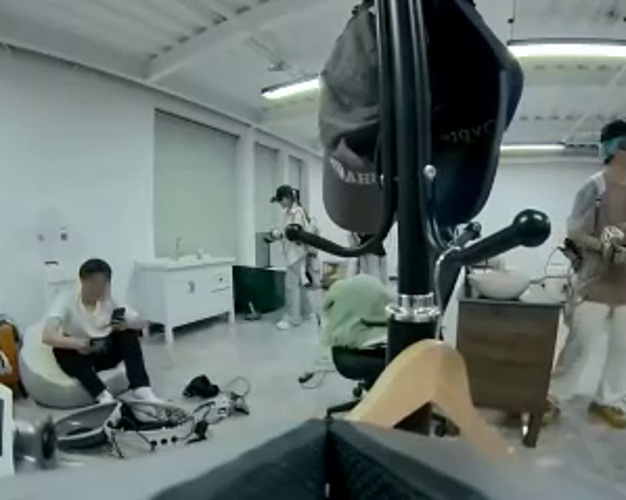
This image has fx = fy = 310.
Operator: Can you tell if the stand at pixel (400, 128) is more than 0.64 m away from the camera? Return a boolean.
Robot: false
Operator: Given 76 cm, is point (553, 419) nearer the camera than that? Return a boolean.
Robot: false
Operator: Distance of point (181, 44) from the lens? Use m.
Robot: 2.692 m
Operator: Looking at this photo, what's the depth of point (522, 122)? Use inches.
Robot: 160.1 in
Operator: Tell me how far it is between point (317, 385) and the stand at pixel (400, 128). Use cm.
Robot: 222.1 cm
